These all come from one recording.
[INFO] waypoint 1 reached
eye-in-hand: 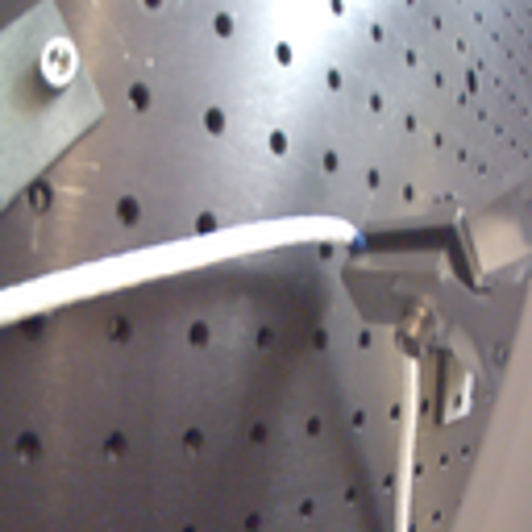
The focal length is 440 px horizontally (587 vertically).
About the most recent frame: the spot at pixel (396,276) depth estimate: 11.6 cm
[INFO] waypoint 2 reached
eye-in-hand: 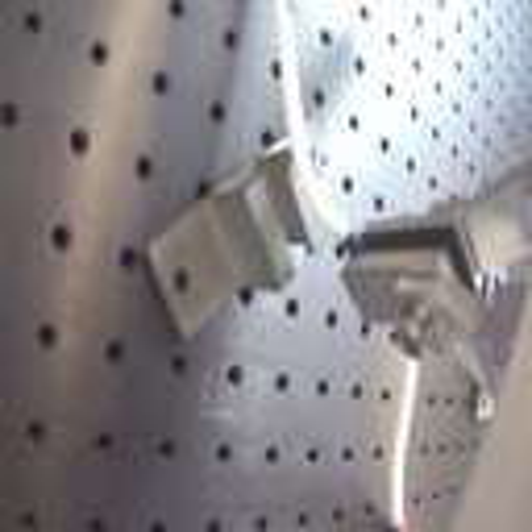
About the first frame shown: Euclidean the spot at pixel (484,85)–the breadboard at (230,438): 21.9 cm
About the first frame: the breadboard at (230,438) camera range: 13.7 cm
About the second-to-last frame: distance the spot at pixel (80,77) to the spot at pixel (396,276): 9.4 cm
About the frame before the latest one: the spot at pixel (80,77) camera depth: 10.3 cm
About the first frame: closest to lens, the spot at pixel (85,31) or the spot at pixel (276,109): the spot at pixel (85,31)
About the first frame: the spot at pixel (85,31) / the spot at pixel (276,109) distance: 6.7 cm
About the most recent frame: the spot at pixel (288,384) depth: 18.9 cm
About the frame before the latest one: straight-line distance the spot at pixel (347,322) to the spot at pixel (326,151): 5.0 cm
